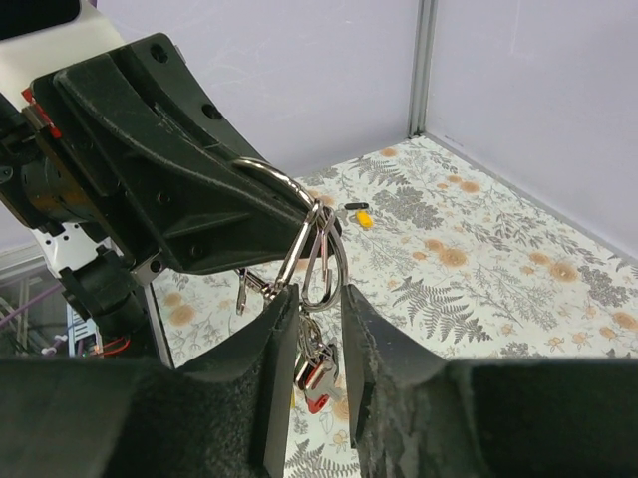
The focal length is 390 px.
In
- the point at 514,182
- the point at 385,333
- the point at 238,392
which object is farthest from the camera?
the point at 514,182

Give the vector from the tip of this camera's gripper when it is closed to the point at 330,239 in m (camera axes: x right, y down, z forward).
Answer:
(0.004, -0.020, 0.012)

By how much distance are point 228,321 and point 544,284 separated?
493mm

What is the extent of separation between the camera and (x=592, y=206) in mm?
686

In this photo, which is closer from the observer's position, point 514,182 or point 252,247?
point 252,247

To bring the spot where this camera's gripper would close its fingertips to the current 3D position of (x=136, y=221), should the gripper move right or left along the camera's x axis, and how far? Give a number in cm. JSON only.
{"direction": "left", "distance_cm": 9.1}

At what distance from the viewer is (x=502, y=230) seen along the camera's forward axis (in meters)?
0.703

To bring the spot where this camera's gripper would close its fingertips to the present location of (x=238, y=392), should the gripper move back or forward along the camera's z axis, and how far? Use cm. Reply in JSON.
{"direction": "back", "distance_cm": 10.2}

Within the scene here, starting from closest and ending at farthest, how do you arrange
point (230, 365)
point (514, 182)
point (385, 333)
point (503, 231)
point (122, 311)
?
point (230, 365) < point (385, 333) < point (122, 311) < point (503, 231) < point (514, 182)

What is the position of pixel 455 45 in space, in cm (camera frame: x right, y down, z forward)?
(28.5, -42.6, 83.1)

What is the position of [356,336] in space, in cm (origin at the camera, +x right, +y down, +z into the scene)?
(0.8, 2.3, 9.6)

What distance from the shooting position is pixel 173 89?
167mm

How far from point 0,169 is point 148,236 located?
0.141m

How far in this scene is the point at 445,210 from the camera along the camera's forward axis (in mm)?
755

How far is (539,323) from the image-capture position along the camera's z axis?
1.820 feet

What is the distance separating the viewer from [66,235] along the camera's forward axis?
0.459 m

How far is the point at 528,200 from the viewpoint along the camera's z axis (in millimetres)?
763

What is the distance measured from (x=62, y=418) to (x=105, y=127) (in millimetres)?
155

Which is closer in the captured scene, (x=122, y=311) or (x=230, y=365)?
(x=230, y=365)

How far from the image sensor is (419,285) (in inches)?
24.45

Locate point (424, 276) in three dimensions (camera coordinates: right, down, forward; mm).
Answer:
(165, 53, 633)

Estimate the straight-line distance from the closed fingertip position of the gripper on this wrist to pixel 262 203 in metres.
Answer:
0.042

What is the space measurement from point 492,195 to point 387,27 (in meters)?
0.427

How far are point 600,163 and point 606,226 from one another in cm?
11.2

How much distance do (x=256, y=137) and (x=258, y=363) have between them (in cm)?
82.8

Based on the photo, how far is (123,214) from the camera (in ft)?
0.609

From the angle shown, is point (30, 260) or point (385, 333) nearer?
point (385, 333)
